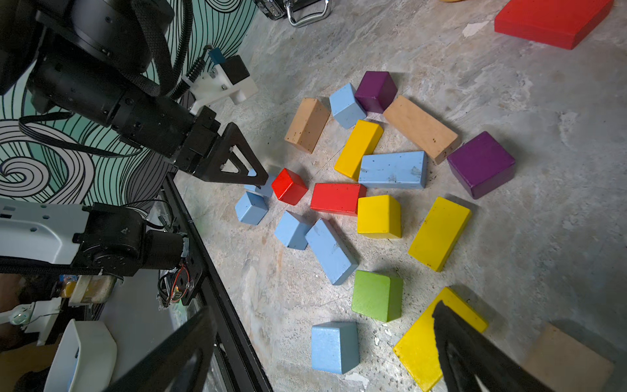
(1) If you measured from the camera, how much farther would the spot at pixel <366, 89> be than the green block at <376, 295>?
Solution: The gap is 0.065 metres.
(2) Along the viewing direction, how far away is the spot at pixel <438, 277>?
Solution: Close to 0.174 metres.
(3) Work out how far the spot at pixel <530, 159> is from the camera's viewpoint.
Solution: Approximately 0.161 metres.
